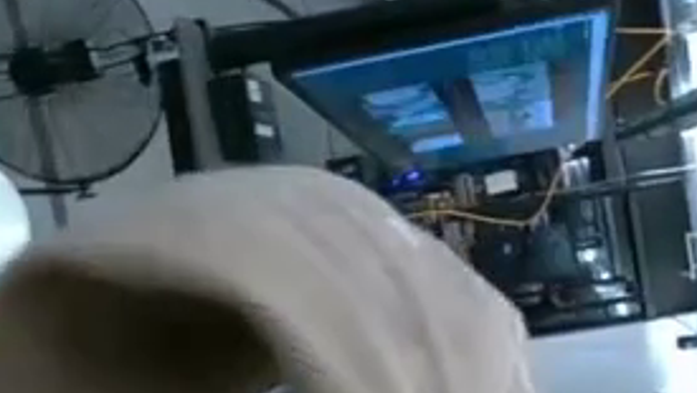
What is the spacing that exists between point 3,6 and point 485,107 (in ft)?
4.163

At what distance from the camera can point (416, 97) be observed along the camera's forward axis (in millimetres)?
1247

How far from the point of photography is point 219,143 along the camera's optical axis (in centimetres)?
116.6

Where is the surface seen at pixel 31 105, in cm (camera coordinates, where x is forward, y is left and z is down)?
(208.3, 73.3, -20.5)

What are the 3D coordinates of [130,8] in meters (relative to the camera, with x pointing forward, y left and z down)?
(2.110, 0.507, -0.437)

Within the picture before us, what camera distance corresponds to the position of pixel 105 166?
215.0 cm

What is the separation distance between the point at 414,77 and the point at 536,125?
15.78 inches

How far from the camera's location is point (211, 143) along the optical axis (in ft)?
3.772

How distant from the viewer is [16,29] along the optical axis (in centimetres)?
206.3

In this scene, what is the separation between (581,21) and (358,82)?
31.3cm

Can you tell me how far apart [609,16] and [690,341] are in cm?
430.7

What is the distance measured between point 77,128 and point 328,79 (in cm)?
116.8

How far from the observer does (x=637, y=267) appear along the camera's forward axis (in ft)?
16.001

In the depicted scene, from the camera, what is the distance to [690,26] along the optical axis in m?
4.982

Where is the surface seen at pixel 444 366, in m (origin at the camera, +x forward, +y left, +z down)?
(0.096, -0.012, 0.020)

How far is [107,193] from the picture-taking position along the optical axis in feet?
8.898

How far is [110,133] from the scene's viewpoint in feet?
7.022
